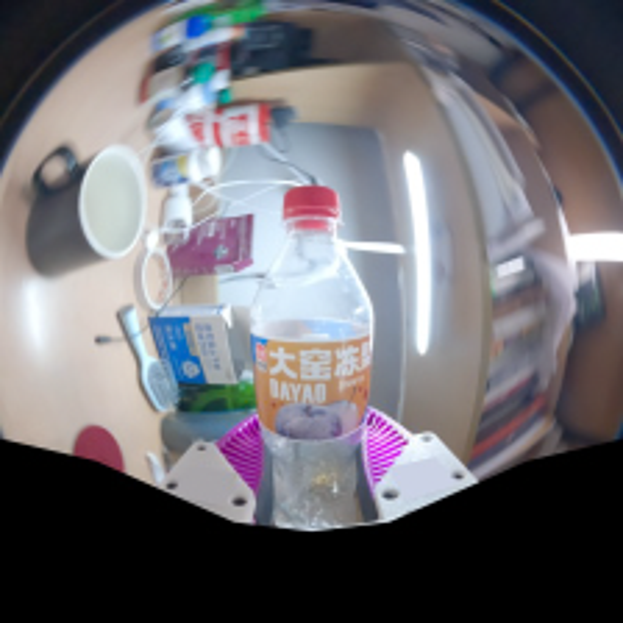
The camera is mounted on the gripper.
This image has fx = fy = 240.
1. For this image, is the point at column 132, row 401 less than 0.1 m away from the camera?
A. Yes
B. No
B. No
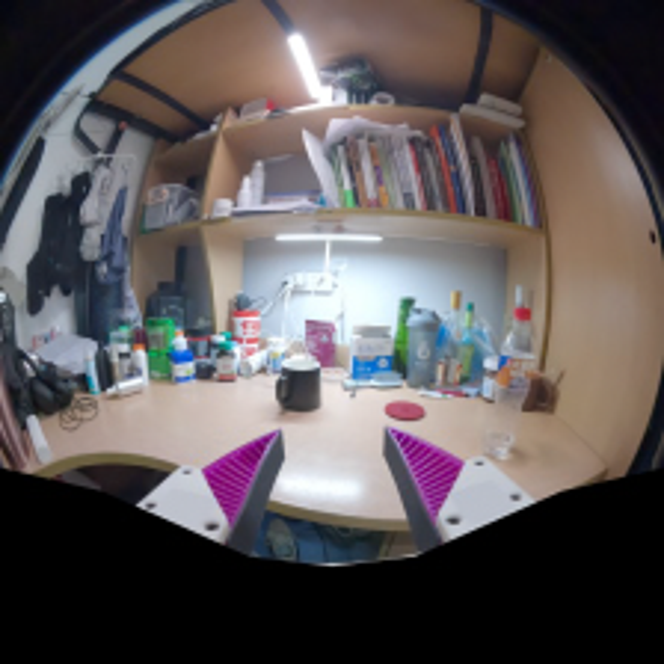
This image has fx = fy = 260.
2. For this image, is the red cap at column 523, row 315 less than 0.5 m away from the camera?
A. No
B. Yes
B. Yes
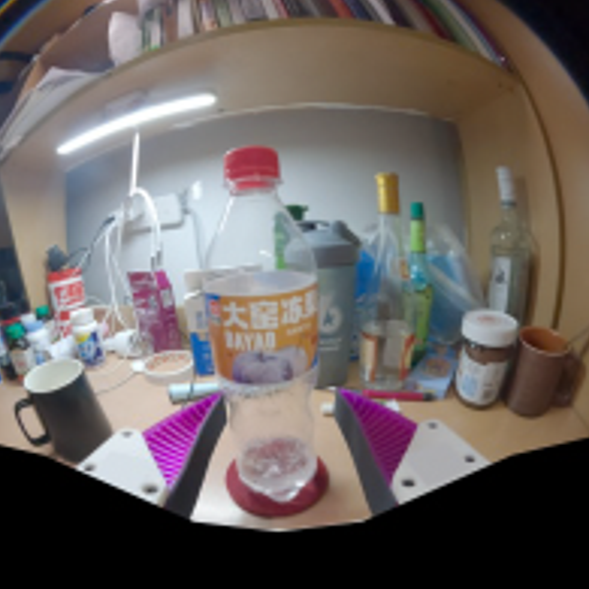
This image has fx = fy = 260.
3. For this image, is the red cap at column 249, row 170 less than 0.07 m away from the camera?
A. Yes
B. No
B. No
